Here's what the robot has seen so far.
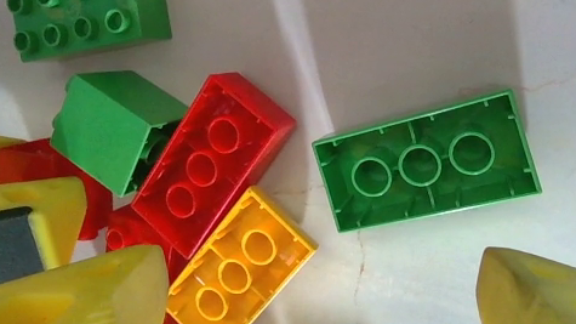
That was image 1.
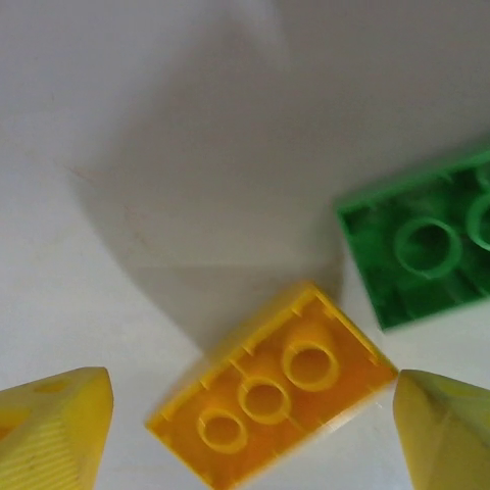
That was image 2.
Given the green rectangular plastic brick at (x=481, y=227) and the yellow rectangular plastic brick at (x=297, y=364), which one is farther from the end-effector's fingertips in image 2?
The green rectangular plastic brick

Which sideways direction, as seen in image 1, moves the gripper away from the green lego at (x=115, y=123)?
Right

